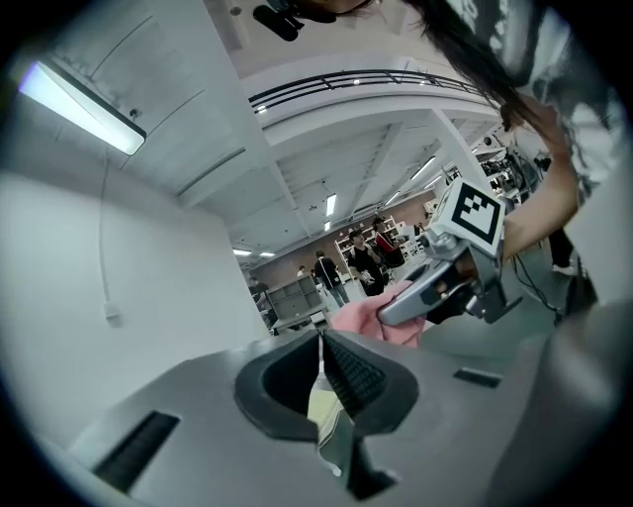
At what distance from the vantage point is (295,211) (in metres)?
3.321

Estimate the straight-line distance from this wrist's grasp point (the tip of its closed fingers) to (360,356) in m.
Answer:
0.046

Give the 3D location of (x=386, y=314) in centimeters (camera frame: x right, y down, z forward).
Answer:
(8.5, 7.3, 16.4)

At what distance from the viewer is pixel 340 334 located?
0.095 metres

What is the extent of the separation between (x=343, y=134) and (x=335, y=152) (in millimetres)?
720

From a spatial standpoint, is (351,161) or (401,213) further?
(401,213)

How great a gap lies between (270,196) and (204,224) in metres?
1.288

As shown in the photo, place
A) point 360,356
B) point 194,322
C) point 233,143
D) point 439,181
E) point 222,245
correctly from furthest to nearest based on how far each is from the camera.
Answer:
1. point 439,181
2. point 222,245
3. point 233,143
4. point 194,322
5. point 360,356

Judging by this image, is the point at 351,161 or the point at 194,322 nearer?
the point at 194,322

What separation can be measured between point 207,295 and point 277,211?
2400mm

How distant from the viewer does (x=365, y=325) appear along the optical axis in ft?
0.577

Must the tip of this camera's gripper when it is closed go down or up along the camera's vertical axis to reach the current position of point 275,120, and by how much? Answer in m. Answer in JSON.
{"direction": "up", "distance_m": 1.486}

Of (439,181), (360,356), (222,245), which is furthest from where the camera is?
(439,181)

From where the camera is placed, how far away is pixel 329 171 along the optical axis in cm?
265.0

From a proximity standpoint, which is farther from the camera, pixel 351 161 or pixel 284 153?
pixel 351 161

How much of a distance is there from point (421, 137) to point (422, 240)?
3862 mm

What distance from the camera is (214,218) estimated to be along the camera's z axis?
2175 millimetres

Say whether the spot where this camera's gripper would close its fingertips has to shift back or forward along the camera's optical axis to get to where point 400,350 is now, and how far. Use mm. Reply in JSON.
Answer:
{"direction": "back", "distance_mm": 45}

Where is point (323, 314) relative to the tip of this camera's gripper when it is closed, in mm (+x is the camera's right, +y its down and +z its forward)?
(110, 905, 2163)

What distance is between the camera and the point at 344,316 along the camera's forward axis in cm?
18.1

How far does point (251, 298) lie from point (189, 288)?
118.3cm

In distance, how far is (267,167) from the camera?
6.261ft

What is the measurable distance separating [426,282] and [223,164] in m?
2.110

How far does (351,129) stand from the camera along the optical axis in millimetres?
1438

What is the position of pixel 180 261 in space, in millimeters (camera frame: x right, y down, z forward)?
(-1402, 79, 1222)

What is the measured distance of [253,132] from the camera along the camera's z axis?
3.461 ft

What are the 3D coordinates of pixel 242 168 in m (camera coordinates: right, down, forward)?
(-0.836, -0.972, 1.457)
